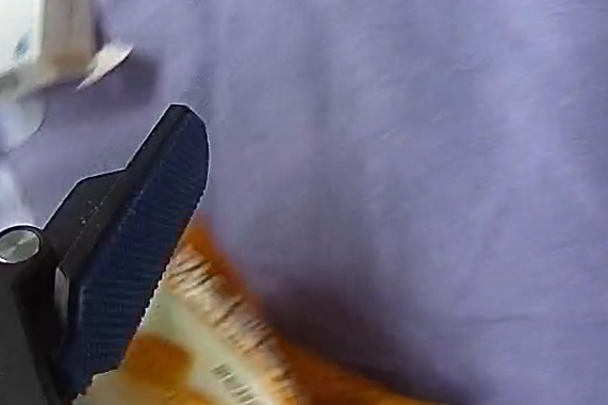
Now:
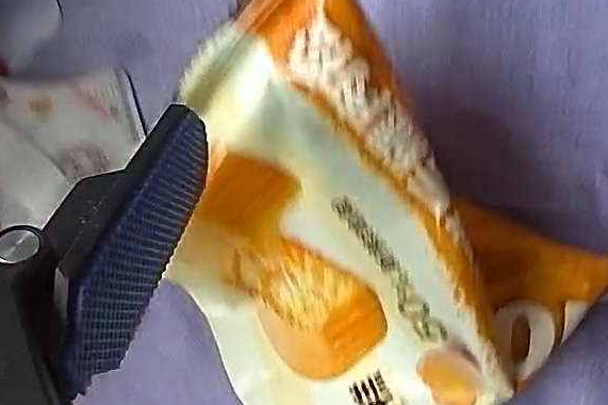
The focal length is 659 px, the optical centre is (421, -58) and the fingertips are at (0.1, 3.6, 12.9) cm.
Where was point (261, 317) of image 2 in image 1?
out of view
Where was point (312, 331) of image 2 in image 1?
out of view
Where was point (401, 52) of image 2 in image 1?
[260, 260]
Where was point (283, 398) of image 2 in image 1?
out of view
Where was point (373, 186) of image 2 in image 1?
[232, 359]
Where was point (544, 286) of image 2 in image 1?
out of view
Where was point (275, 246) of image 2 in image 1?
[188, 396]
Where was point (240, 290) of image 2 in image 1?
out of view
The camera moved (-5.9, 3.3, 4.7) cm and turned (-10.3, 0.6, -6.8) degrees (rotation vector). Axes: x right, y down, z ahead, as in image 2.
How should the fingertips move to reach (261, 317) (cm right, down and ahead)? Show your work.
In image 1: out of view, so can't triangulate
Depth by eye ≈ 14.7 cm
Right of the camera ≈ -4.2 cm
Down from the camera ≈ 9.7 cm
From the fingertips = (right, down, depth) - fingertips = (-4.2, 9.7, 14.7) - (0.1, 3.6, 12.9) = (-4.3, 6.1, 1.8) cm
Between the fingers? no
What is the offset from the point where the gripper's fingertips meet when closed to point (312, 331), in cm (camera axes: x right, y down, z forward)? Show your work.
In image 1: out of view, so can't triangulate
Depth by eye ≈ 13.8 cm
Right of the camera ≈ -2.7 cm
Down from the camera ≈ 9.4 cm
From the fingertips = (right, down, depth) - fingertips = (-2.7, 9.4, 13.8) - (0.1, 3.6, 12.9) = (-2.8, 5.8, 0.9) cm
Between the fingers? no
